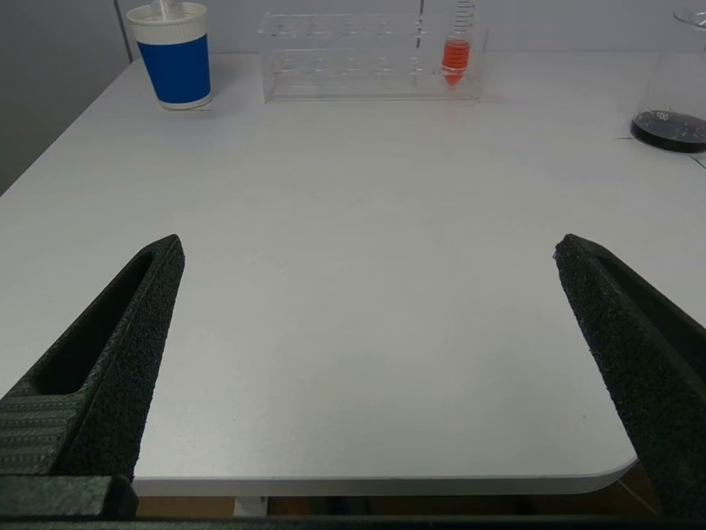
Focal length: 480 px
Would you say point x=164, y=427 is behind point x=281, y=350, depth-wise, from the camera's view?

No.

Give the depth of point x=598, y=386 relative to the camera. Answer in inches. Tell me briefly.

It's 9.8 inches away.

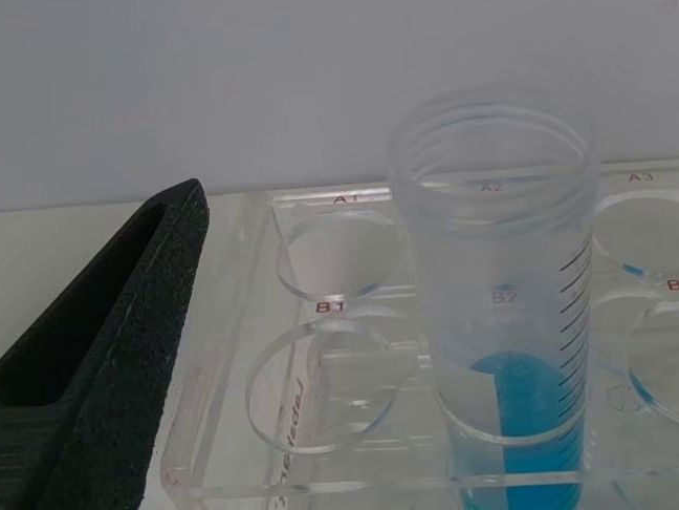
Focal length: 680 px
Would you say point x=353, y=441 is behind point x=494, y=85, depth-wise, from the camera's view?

No.

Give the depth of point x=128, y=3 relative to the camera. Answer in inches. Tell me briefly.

It's 10.1 inches away.

